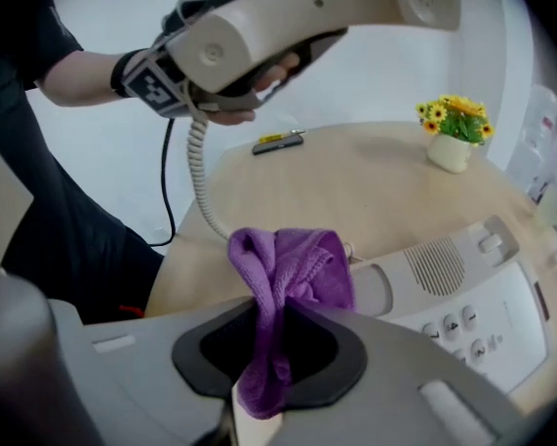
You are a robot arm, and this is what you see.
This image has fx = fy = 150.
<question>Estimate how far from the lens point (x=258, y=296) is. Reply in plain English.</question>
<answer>Relative to the camera, point (x=258, y=296) sits at a depth of 8.8 centimeters.</answer>
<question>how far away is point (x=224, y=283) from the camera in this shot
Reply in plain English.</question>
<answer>The image puts point (x=224, y=283) at a depth of 17.6 centimeters.</answer>
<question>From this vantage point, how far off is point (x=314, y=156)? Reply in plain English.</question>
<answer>The distance from the camera to point (x=314, y=156) is 36.0 centimeters.</answer>
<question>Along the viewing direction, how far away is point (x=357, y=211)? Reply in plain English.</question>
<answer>The depth of point (x=357, y=211) is 20.7 centimeters.</answer>
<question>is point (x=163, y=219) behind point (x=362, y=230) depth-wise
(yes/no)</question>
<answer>yes</answer>
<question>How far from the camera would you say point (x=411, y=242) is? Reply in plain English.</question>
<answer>Point (x=411, y=242) lies at roughly 15.1 centimeters from the camera.</answer>
